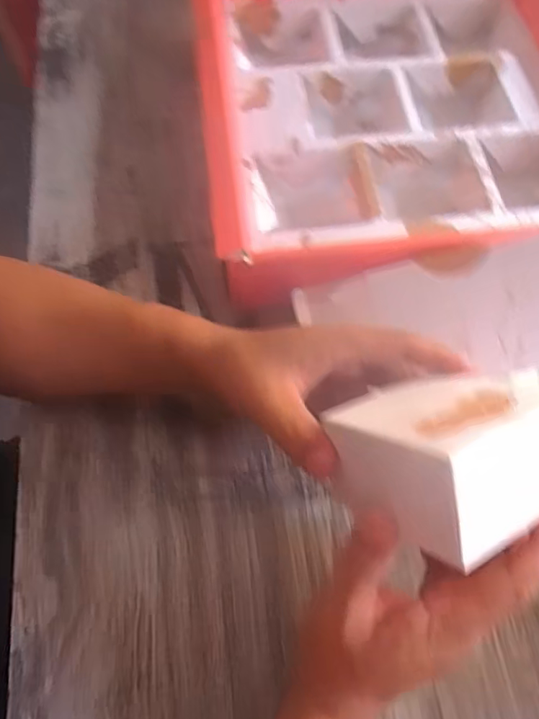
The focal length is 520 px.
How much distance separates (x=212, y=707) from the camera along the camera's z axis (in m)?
0.306

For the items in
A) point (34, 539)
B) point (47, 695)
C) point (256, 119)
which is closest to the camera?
point (47, 695)

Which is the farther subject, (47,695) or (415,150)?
(415,150)

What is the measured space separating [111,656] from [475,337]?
0.307 m

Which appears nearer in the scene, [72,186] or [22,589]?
[22,589]

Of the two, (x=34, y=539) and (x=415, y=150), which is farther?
(x=415, y=150)

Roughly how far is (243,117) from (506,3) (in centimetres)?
32.8

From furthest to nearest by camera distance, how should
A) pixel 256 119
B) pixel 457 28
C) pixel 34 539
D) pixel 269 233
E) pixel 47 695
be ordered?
pixel 457 28
pixel 256 119
pixel 269 233
pixel 34 539
pixel 47 695

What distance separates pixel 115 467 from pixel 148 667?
0.129 m

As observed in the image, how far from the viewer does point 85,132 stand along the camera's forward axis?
546mm

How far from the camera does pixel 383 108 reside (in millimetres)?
529

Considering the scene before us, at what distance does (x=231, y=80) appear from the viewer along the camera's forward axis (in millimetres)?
493

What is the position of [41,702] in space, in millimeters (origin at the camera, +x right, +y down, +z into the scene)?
(-136, 205, 308)

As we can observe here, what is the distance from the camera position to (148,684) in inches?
12.30

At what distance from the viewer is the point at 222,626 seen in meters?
0.326

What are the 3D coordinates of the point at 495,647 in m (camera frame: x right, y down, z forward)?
(0.141, 0.179, 0.310)

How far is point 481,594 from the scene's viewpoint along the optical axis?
0.754 feet

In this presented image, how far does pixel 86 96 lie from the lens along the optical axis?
1.833 ft

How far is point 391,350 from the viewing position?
294mm

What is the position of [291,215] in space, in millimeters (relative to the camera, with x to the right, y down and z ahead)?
(21, -134, 491)

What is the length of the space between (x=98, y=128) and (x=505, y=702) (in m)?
0.595

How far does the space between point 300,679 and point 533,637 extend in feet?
0.535

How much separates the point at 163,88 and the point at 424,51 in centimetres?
26.0
